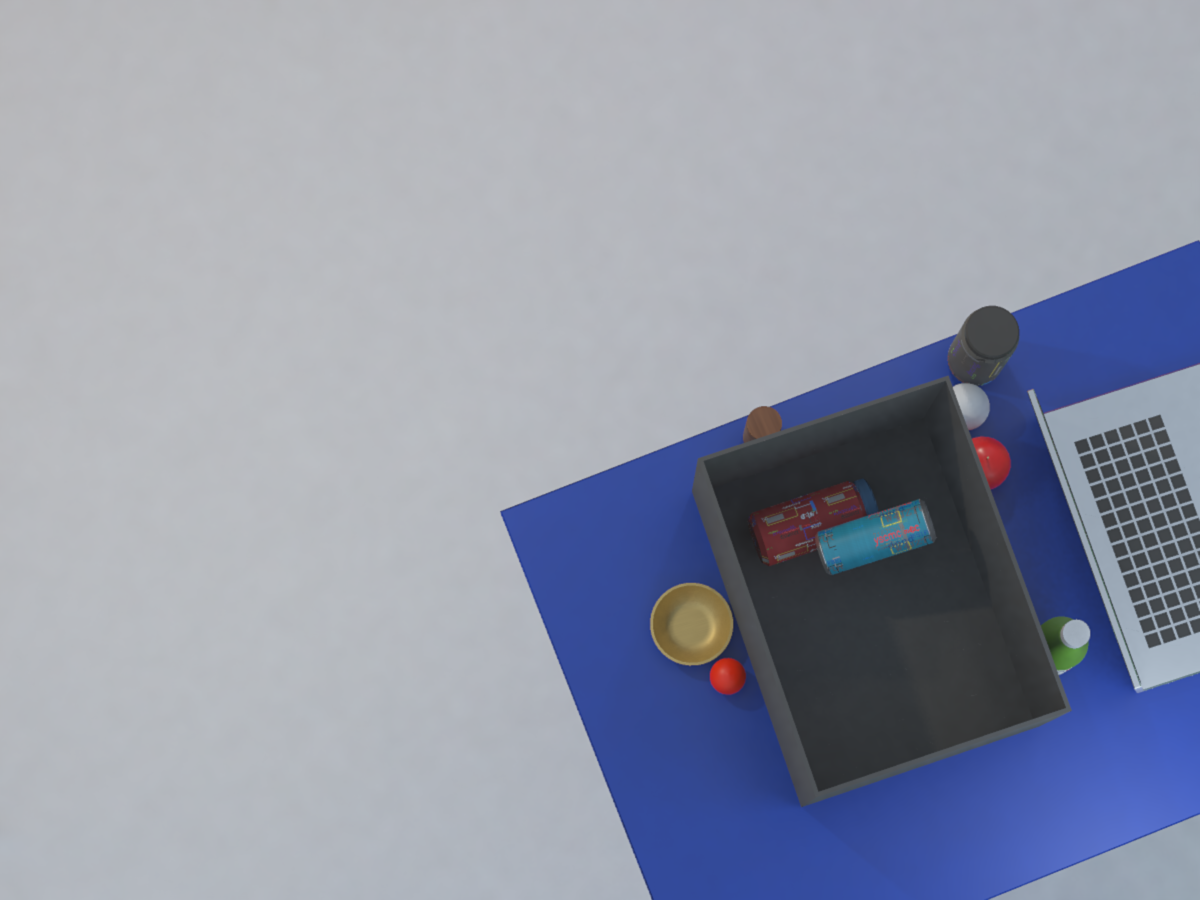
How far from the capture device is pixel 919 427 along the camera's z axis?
10.340 feet

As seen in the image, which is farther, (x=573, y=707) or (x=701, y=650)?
(x=573, y=707)

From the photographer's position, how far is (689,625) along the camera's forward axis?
310.7cm

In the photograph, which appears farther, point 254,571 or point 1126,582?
point 254,571

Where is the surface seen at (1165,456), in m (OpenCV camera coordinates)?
(0.682, 0.008, 3.134)

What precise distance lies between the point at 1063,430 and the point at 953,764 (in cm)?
42.5

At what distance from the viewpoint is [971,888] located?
10.016ft

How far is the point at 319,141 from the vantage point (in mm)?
4131

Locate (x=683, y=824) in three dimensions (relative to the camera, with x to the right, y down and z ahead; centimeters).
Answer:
(9.9, 44.2, 306.8)

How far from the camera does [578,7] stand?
13.684 feet

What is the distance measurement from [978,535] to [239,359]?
4.767 ft

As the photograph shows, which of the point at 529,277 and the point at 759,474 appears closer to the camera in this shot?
the point at 759,474

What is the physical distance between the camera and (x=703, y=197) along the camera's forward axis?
4.112m

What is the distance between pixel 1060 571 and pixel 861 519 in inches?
10.68

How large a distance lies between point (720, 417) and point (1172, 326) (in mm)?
1014

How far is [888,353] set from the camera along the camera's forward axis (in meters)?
4.064

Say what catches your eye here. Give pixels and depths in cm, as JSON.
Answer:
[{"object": "cylinder", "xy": [761, 423], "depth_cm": 306.7}, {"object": "laptop", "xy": [1138, 514], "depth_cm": 312.1}]

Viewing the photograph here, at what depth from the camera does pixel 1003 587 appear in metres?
3.002
